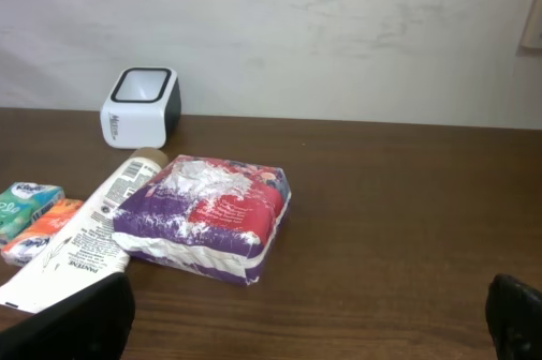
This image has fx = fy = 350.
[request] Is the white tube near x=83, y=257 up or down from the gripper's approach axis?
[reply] down
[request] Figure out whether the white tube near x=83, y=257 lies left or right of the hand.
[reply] left
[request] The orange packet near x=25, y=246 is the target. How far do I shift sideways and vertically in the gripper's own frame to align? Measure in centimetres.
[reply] 24.4cm to the left; 11.8cm down
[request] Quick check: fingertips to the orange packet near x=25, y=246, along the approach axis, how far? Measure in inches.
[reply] 6.7in
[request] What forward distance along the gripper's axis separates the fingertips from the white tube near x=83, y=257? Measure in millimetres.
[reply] 147mm
